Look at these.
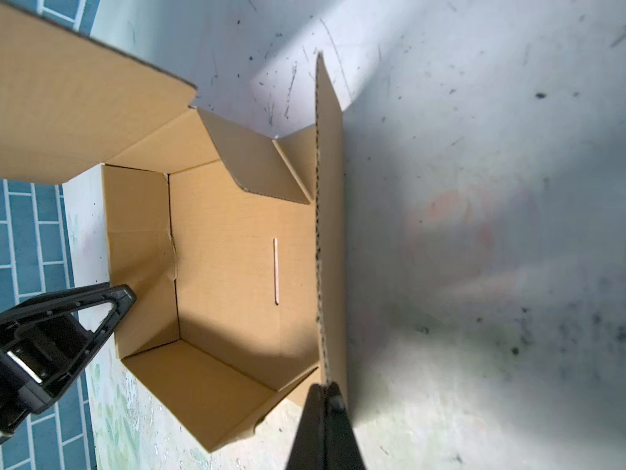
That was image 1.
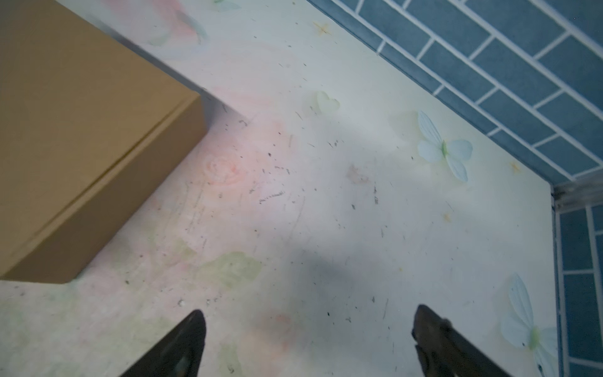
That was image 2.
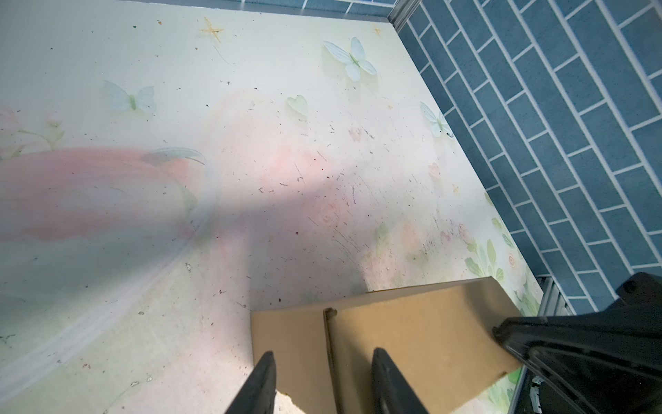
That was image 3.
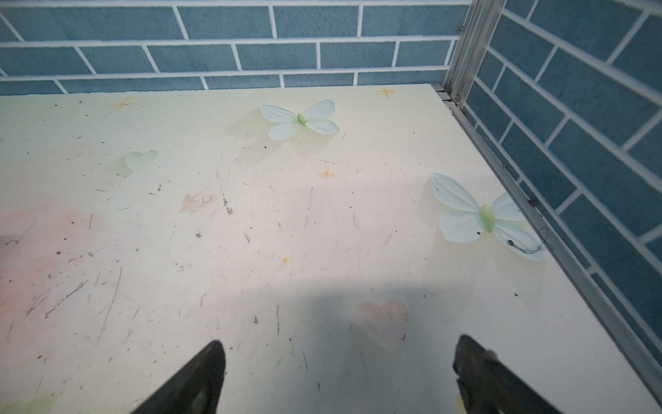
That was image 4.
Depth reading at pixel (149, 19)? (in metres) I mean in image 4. Estimated at 0.323 meters.
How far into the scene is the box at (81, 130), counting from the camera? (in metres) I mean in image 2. It's 0.142 meters away.
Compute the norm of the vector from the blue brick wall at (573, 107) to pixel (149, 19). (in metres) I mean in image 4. Looks like 0.539 meters.
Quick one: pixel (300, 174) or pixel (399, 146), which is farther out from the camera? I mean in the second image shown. Pixel (399, 146), I'd say.
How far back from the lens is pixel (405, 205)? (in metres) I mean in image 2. 0.268 meters or so.
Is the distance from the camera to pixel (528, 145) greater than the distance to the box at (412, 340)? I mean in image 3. yes
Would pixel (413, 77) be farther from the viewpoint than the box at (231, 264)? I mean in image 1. no
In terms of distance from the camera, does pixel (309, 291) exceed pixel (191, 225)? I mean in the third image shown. yes
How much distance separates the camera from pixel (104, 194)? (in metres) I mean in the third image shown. Roughly 0.197 meters from the viewpoint.
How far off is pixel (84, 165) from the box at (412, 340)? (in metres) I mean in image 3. I get 0.279 meters.
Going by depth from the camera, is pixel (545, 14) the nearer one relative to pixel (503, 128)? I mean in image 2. yes
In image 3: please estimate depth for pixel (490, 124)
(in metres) Maybe 0.548 meters.
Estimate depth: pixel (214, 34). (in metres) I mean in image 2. Around 0.274 meters.
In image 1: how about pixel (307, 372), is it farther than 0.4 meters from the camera no
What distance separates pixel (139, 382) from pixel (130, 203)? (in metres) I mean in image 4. Roughly 0.155 meters in a straight line.
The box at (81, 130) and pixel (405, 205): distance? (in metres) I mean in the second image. Looks like 0.309 meters.
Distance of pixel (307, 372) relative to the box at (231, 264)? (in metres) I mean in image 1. The distance is about 0.088 meters.
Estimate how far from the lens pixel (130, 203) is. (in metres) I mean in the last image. It's 0.225 meters away.
